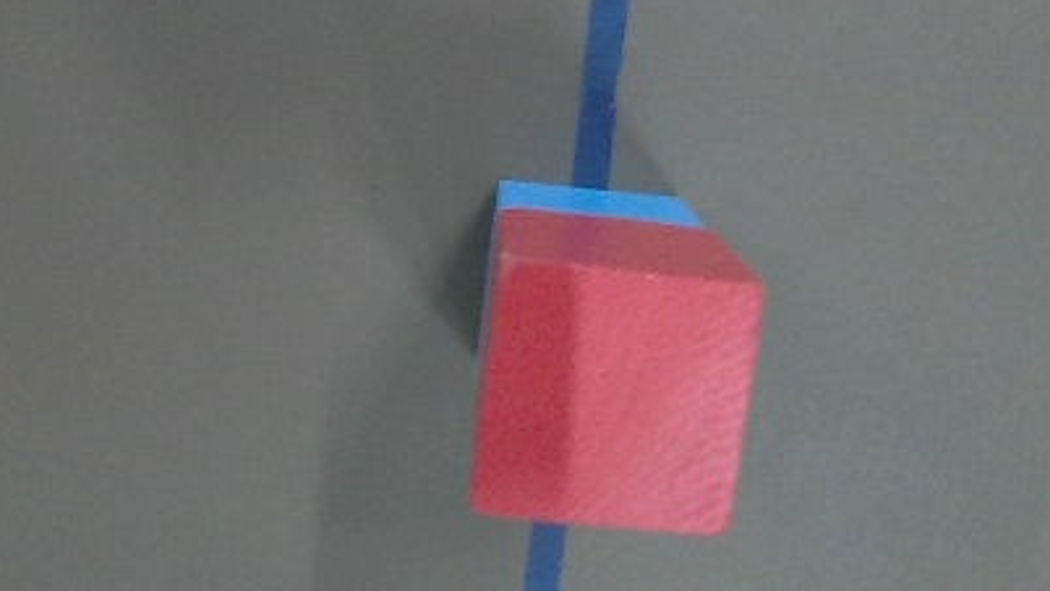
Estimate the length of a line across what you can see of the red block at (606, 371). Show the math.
Real size ≈ 4.8 cm
Edges: (485, 359), (750, 386)
Apparent size = √((750 - 485)² + (386 - 359)²) = 266 px
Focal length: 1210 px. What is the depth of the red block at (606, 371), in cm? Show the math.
Distance = focal length × real size / apparent size = 1210 × 4.8 / 266 = 21.8 cm
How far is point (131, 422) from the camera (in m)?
0.30
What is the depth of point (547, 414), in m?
0.22
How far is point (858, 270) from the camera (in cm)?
30.8
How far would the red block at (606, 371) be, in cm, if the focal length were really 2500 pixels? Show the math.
Distance = focal length × real size / apparent size = 2500 × 4.8 / 266 = 45.1 cm
